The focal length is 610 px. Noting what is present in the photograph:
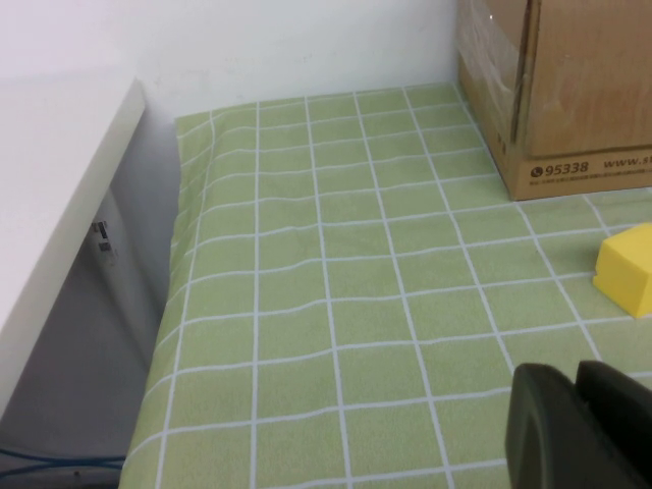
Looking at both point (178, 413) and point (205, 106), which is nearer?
point (178, 413)

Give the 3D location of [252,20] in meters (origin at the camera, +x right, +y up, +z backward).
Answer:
(-0.067, 0.223, -0.593)

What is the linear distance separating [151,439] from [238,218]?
0.194 meters

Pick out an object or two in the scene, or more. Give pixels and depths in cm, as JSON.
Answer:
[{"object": "yellow cube", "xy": [628, 280], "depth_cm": 36.3}]

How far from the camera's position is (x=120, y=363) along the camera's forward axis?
0.879 m

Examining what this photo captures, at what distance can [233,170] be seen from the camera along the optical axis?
0.534m

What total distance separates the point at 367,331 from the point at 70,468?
2.892 ft

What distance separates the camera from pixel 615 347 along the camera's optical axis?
0.353 m

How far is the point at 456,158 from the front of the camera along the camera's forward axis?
51.8 centimetres

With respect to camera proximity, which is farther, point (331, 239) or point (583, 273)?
point (331, 239)

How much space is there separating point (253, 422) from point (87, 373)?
638 mm

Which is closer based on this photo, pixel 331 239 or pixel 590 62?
pixel 590 62

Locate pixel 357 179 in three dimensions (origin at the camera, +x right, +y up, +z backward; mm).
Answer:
(29, 61, -508)

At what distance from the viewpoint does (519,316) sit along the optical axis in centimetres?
37.7

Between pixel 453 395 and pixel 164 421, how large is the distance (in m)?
0.161

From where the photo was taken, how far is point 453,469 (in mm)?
305

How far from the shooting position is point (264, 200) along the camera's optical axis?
1.628 ft

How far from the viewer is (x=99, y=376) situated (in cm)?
89.9
